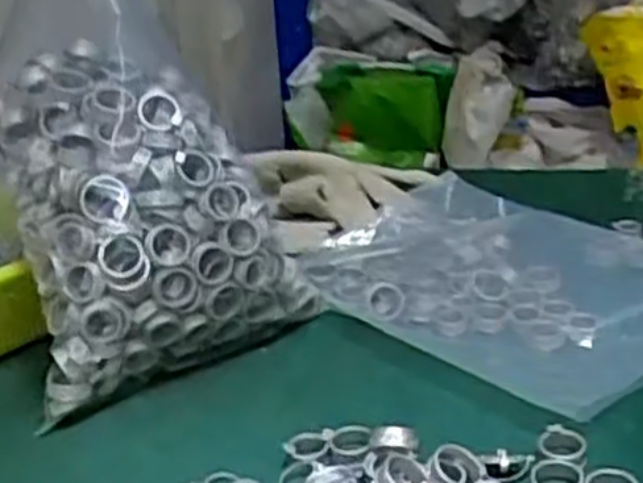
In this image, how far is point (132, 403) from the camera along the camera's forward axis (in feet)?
1.973

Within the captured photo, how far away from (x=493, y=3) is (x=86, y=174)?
6.026ft

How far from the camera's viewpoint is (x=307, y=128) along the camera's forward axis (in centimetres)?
211.3

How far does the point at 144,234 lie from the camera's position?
1.923ft

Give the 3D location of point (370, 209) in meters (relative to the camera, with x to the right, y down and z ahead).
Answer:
(0.043, -0.027, 0.829)

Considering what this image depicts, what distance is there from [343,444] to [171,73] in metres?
0.292

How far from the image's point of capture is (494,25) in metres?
2.279

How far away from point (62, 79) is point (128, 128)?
61 mm

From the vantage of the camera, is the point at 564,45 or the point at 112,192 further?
the point at 564,45

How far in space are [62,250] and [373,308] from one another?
211 mm

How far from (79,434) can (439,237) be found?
0.314 m

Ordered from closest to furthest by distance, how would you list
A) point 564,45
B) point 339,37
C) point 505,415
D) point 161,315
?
1. point 505,415
2. point 161,315
3. point 564,45
4. point 339,37

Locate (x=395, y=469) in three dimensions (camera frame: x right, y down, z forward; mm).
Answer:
(38, 115, 480)

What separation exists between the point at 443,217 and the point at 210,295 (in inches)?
9.87

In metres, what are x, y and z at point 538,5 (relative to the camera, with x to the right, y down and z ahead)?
(0.505, -0.550, 2.194)

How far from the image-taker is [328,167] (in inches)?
34.76

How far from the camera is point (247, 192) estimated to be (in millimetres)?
628

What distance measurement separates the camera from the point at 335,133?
2087 millimetres

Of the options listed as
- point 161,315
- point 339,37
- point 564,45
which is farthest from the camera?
point 339,37

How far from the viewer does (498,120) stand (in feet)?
5.941

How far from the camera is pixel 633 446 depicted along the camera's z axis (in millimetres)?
494

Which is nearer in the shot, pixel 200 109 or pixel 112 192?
pixel 112 192

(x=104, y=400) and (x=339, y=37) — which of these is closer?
(x=104, y=400)
